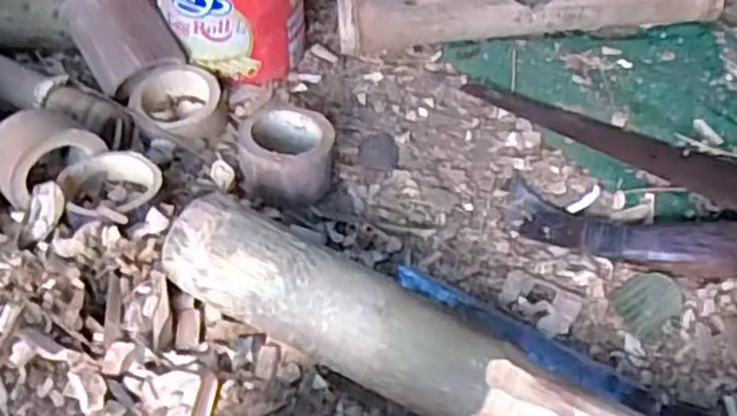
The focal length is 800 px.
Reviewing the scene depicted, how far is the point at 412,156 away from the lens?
0.708m

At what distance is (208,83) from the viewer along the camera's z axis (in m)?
0.719

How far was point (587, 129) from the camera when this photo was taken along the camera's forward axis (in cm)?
71.6

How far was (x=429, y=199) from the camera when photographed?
67.6cm

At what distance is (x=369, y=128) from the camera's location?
0.724 metres

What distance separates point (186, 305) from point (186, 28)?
10.19 inches

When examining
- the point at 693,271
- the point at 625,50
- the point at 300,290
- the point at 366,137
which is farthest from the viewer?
the point at 625,50

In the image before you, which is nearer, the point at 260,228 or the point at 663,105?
the point at 260,228

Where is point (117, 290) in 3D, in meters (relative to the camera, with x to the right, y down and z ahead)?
(-0.175, 0.057, 0.567)

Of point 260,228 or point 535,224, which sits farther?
point 535,224

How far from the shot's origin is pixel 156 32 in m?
0.709

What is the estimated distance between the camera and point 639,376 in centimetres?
58.6

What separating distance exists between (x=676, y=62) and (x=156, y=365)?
576 millimetres

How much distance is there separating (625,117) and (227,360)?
42.4cm

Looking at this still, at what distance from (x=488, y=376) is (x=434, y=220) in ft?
0.617

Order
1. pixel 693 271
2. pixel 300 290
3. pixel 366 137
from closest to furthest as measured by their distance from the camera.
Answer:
pixel 300 290, pixel 693 271, pixel 366 137

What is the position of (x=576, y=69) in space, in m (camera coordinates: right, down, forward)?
(0.205, -0.136, 0.771)

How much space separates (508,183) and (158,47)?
0.332 m

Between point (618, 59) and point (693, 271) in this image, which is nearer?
point (693, 271)

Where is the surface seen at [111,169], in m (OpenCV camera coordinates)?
(-0.203, -0.031, 0.643)

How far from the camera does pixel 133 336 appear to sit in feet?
1.853

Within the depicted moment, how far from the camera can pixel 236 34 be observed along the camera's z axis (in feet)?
2.268

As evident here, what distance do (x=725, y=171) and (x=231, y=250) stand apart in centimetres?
44.2
